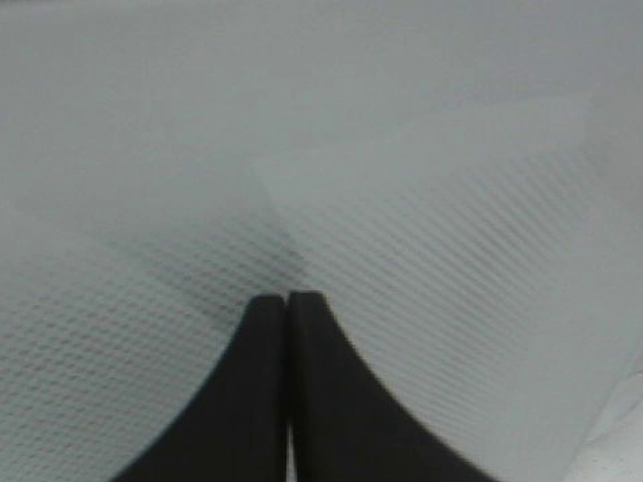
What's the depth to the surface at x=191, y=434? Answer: 8 centimeters
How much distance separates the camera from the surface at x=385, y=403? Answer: 8 centimeters
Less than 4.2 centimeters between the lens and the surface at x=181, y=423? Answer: no
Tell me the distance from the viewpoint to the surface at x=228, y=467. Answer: 7 centimeters
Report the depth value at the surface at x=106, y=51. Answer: 9 centimeters
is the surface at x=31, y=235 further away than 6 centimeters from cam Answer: yes
